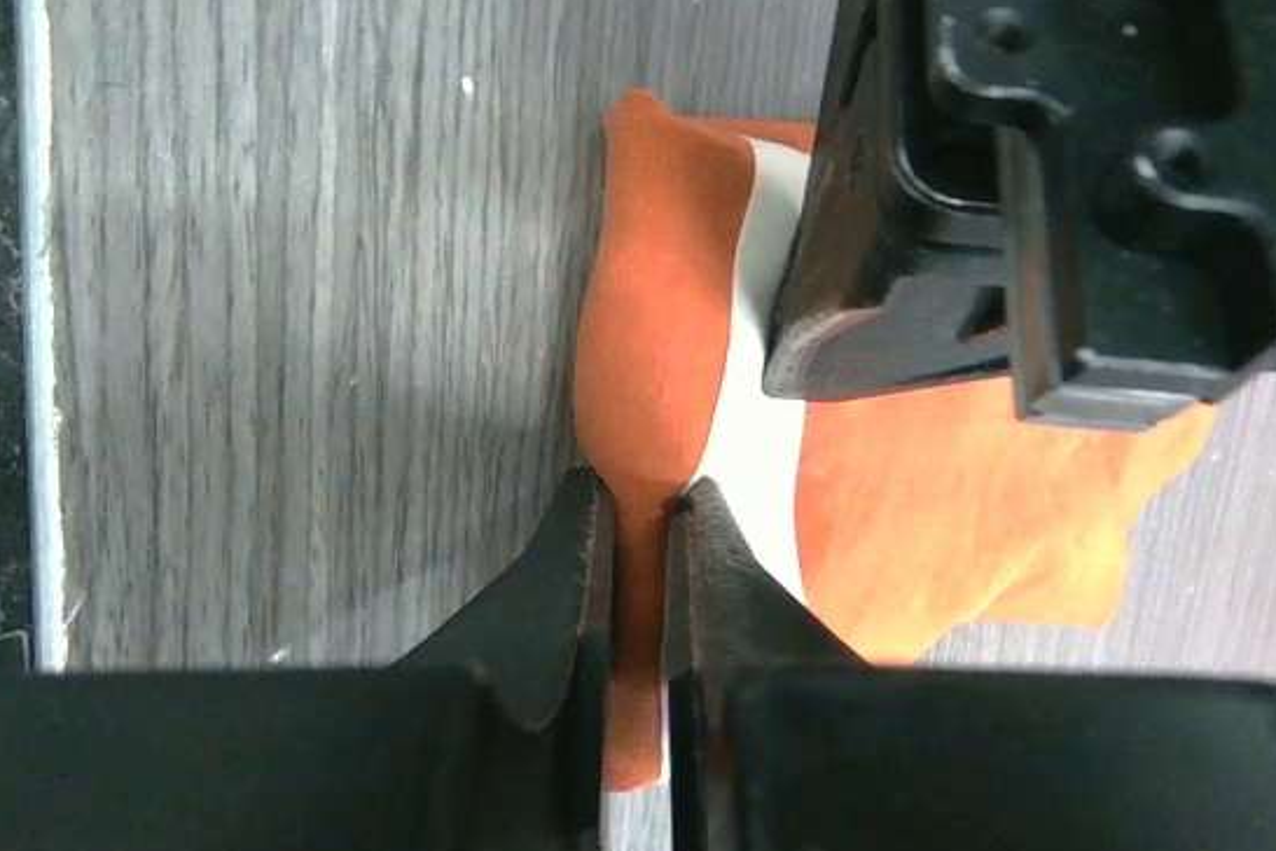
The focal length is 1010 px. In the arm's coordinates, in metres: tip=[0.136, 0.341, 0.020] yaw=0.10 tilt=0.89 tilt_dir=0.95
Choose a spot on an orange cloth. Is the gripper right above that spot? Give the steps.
Orange cloth: at (964, 508)
Spot straight below the gripper: (604, 482)
Gap right in the picture: about 0.068 m
Gap up in the picture: about -0.015 m
Picture right, in the arm's axes = (cos(yaw), sin(yaw)) = (cos(0.10), sin(0.10)) = (0.995, 0.100)
Picture up, in the arm's axes = (-sin(yaw), cos(yaw)) = (-0.100, 0.995)
Move = gap right * picture right + gap up * picture up = 0.068 * (0.995, 0.100) + (-0.015) * (-0.100, 0.995) = (0.069, -0.008) m
New position = tip + move = (0.136, 0.341) + (0.069, -0.008) = (0.205, 0.333) m
Length of the move = sqrt(0.069^2 + (-0.008)^2) = 0.069 m
Lined up (within 0.02 m)? 0.069 >= 0.02, so no
